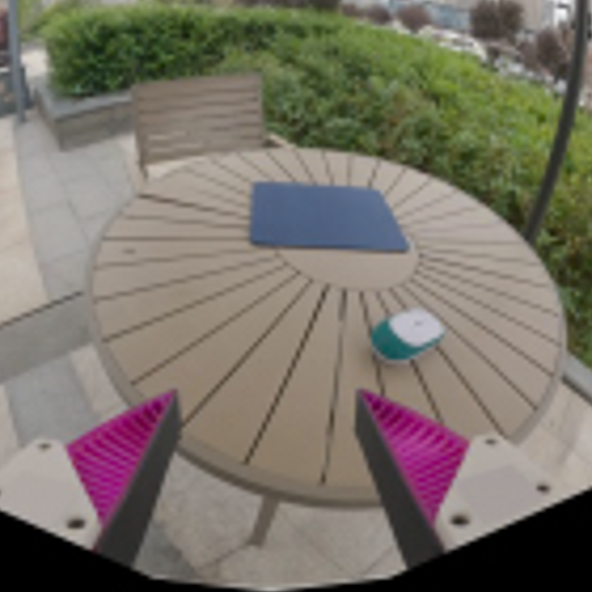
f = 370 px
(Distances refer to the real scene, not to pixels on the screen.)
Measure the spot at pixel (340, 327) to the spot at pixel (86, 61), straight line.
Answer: The spot at pixel (340, 327) and the spot at pixel (86, 61) sit about 338.7 centimeters from each other.
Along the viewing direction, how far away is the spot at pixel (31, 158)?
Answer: The spot at pixel (31, 158) appears at a camera distance of 236.9 centimeters.
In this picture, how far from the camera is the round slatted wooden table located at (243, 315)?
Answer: The picture puts the round slatted wooden table located at (243, 315) at a depth of 44.1 centimeters.
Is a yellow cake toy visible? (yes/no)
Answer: No.
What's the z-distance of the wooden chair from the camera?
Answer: The camera is separated from the wooden chair by 112.1 centimeters.
